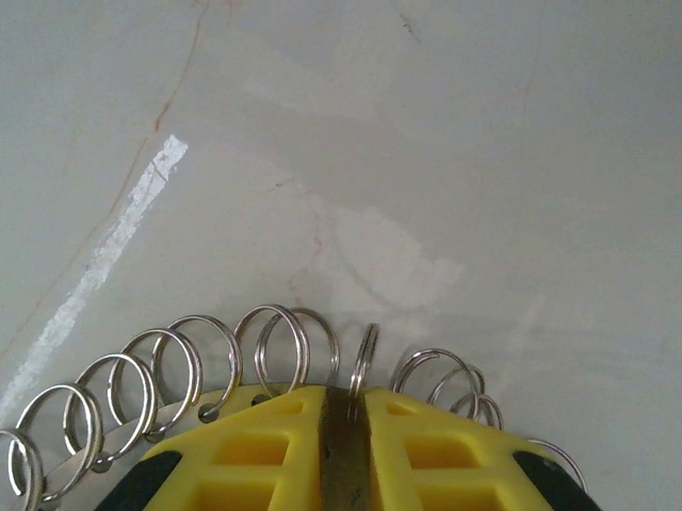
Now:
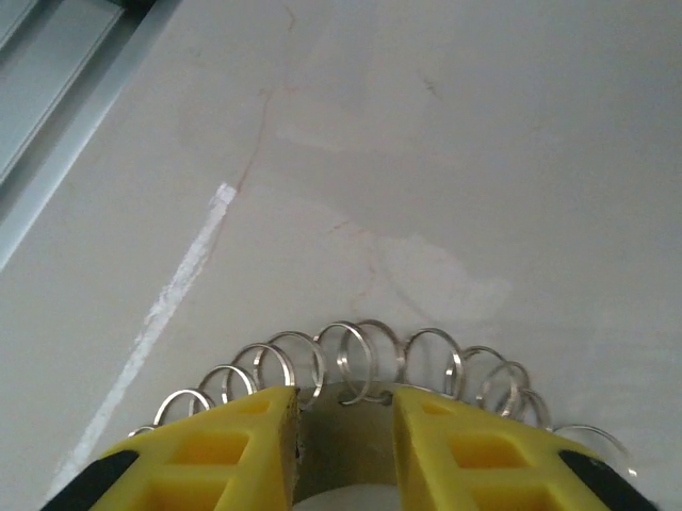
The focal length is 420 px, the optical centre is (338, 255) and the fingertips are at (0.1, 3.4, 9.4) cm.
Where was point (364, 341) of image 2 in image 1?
[296, 332]
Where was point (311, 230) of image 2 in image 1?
[246, 187]
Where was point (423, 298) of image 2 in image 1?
[374, 281]
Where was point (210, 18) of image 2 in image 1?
out of view
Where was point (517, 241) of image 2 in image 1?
[484, 222]
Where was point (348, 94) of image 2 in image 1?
[307, 21]
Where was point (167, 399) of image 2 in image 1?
[38, 396]
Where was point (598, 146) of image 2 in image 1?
[586, 120]
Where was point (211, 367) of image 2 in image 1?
[99, 357]
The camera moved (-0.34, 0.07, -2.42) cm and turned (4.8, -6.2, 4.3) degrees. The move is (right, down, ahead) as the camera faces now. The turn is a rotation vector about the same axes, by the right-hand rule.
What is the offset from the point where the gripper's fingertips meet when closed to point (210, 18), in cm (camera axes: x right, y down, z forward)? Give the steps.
Same point in image 1: out of view, so can't triangulate
Depth by eye ≈ 15.1 cm
Right of the camera = (x - centre x) · depth / focal length = (210 - 338) · 15.1 / 420 = -4.6 cm
Down from the camera = (y - centre y) · depth / focal length = (18 - 255) · 15.1 / 420 = -8.5 cm
From the fingertips = (right, down, depth) - fingertips = (-4.6, -8.5, 15.1) - (0.1, 3.4, 9.4) = (-4.7, -11.9, 5.7) cm
Is that point where the fingertips would close? no
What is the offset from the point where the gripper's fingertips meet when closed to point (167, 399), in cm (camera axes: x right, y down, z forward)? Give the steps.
Same point in image 1: (38, 396)
Lens distortion: small
Corrected for the turn = (38, 396) rotated by (-4.8, 6.2, -4.3) degrees = (105, 445)
Parallax in x = 105 - 167 = -62 px
Pixels from centre = 105 - 338 = -233 px
Depth = (focal length · move right - pixels from centre · move ahead) / parallax = (420 · (-0.34) - (-233) · (-2.42)) / (-62) = (-142.8 - 563.86) / (-62) = -706.66 / (-62) = 11.4 cm
Right of the camera = (x - centre x) · depth / focal length = (167 - 338) · 11.4 / 420 = -4.6 cm
Down from the camera = (y - centre y) · depth / focal length = (399 - 255) · 11.4 / 420 = 3.9 cm
From the fingertips = (right, down, depth) - fingertips = (-4.6, 3.9, 11.4) - (0.1, 3.4, 9.4) = (-4.7, 0.5, 2.0) cm
Is that point where the fingertips would close? maybe
